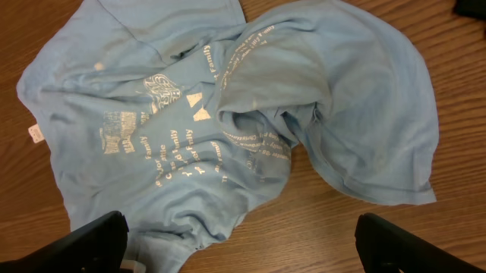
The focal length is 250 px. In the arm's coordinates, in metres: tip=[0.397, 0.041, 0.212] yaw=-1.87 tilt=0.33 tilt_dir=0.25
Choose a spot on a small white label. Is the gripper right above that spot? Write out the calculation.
Small white label: at (34, 130)
Spot straight below the gripper: (272, 140)
Gap right in the picture ~ -0.379 m
Gap up in the picture ~ 0.000 m
Picture right, in the arm's axes = (cos(yaw), sin(yaw)) = (cos(-1.87), sin(-1.87)) = (-0.295, -0.956)
Picture up, in the arm's axes = (-sin(yaw), cos(yaw)) = (0.956, -0.295)
Move = gap right * picture right + gap up * picture up = -0.379 * (-0.295, -0.956) + 0.000 * (0.956, -0.295) = (0.112, 0.362) m
New position = tip + move = (0.397, 0.041) + (0.112, 0.362) = (0.509, 0.403) m
Distance to move = sqrt(0.112**2 + 0.362**2) = 0.379 m
Lined up (within 0.02 m)? 0.379 >= 0.02, so no
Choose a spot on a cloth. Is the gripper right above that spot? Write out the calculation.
Cloth: at (175, 94)
Spot straight below the gripper: (272, 140)
Gap right in the picture ~ -0.132 m
Gap up in the picture ~ 0.055 m
Picture right, in the arm's axes = (cos(yaw), sin(yaw)) = (cos(-1.87), sin(-1.87)) = (-0.295, -0.956)
Picture up, in the arm's axes = (-sin(yaw), cos(yaw)) = (0.956, -0.295)
Move = gap right * picture right + gap up * picture up = -0.132 * (-0.295, -0.956) + 0.055 * (0.956, -0.295) = (0.092, 0.110) m
New position = tip + move = (0.397, 0.041) + (0.092, 0.110) = (0.489, 0.151) m
Distance to move = sqrt(0.092**2 + 0.110**2) = 0.143 m
Lined up (within 0.02 m)? 0.143 >= 0.02, so no
